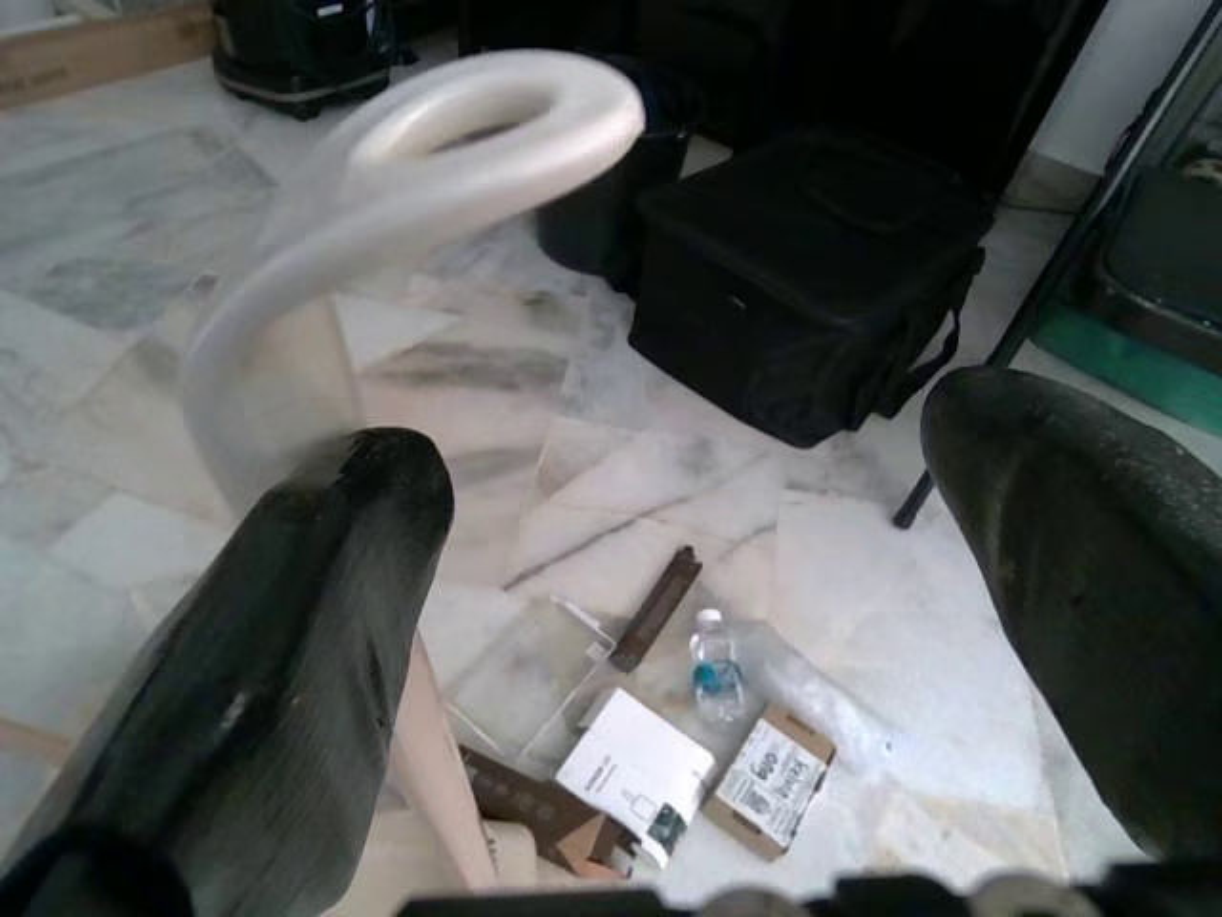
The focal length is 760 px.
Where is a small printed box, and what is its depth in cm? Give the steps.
Location: (768, 776)
Edges: (737, 839), (809, 728)
Size in pixels = sqrt((809 - 737)**2 + (839 - 728)**2) = 132 px
Physical size ~ 12.7 cm
Depth = focal length * physical size / size in pixels = 760 * 12.7 / 132 = 73.1 cm
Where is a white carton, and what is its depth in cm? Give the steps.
Location: (636, 759)
Edges: (585, 734), (696, 807)
Size in pixels = sqrt((696 - 585)**2 + (807 - 734)**2) = 133 px
Physical size ~ 12.6 cm
Depth = focal length * physical size / size in pixels = 760 * 12.6 / 133 = 72.0 cm
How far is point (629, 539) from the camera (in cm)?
94.0
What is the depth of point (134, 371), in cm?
103.3
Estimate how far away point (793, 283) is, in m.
0.924
